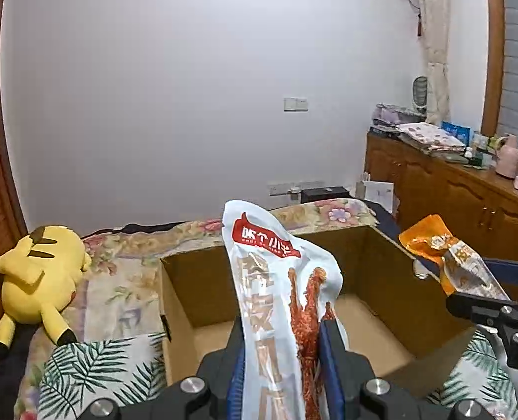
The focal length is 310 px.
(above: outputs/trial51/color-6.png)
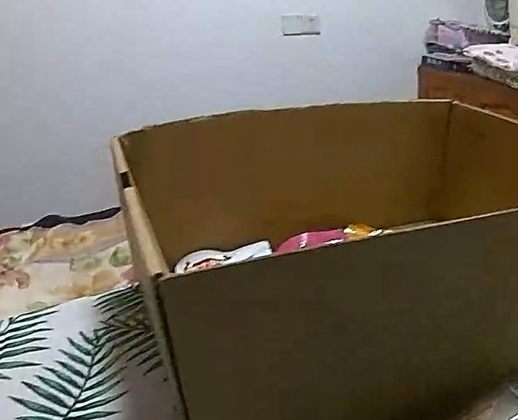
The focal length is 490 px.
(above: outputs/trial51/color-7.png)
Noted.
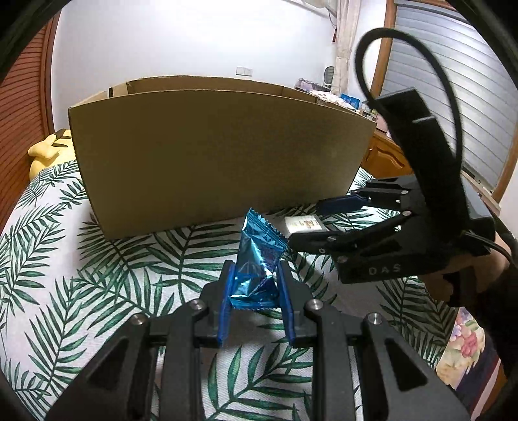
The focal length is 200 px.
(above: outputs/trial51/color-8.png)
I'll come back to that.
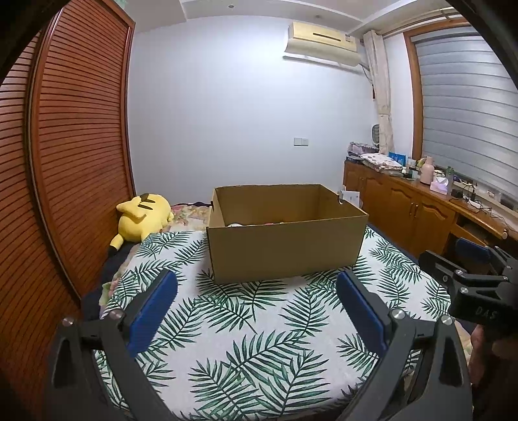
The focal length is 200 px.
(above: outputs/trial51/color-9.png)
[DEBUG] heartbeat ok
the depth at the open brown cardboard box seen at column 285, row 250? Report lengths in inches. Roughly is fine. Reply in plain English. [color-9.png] The camera sees the open brown cardboard box seen at column 285, row 250 at a depth of 14 in.
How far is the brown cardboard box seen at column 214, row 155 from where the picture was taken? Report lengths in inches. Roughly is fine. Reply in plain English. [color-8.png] The brown cardboard box seen at column 214, row 155 lies at roughly 6 in from the camera.
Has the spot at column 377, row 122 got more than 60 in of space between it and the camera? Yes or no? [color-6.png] yes
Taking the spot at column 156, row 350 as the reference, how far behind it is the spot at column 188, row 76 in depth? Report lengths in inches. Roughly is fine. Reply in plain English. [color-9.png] The extra depth of the spot at column 188, row 76 over the spot at column 156, row 350 is 55 in.
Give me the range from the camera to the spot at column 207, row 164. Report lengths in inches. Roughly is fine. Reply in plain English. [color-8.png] From the lens, the spot at column 207, row 164 is about 6 in away.
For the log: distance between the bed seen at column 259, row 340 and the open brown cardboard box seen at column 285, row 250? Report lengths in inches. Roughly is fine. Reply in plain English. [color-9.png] The real-world distance between the bed seen at column 259, row 340 and the open brown cardboard box seen at column 285, row 250 is approximately 6 in.
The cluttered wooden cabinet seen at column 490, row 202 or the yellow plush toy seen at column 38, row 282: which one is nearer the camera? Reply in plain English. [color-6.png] Of the cluttered wooden cabinet seen at column 490, row 202 and the yellow plush toy seen at column 38, row 282, the camera is closer to the yellow plush toy.
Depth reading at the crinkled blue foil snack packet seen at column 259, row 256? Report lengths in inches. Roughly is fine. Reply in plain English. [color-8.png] In camera coordinates, the crinkled blue foil snack packet seen at column 259, row 256 has a depth of 4 in.
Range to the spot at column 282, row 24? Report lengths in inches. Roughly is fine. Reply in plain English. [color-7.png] From the look of it, the spot at column 282, row 24 is 78 in from the camera.
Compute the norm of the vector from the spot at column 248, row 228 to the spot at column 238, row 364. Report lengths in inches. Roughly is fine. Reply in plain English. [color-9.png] The vector from the spot at column 248, row 228 to the spot at column 238, row 364 has a length of 8 in.
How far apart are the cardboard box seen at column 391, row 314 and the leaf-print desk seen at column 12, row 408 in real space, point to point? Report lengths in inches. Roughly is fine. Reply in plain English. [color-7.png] The vector from the cardboard box seen at column 391, row 314 to the leaf-print desk seen at column 12, row 408 has a length of 9 in.
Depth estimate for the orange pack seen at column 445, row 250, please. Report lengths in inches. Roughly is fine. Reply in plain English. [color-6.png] From the look of it, the orange pack seen at column 445, row 250 is 8 in from the camera.
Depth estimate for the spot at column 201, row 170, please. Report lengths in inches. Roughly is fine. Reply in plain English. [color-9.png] The distance between the lens and the spot at column 201, row 170 is 81 in.
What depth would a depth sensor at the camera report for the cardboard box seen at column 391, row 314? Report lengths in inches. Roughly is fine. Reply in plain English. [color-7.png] The camera sees the cardboard box seen at column 391, row 314 at a depth of 7 in.
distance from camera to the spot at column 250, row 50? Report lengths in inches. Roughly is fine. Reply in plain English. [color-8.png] The z-distance from the camera to the spot at column 250, row 50 is 57 in.
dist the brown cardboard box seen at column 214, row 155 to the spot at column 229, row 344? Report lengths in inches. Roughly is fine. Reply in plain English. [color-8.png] The brown cardboard box seen at column 214, row 155 and the spot at column 229, row 344 are 5 in apart.
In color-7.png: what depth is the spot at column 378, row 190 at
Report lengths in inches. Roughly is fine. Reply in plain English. Looking through the camera, the spot at column 378, row 190 is about 17 in away.
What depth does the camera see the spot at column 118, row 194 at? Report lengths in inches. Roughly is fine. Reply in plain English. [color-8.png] Relative to the camera, the spot at column 118, row 194 sits at a depth of 5 in.
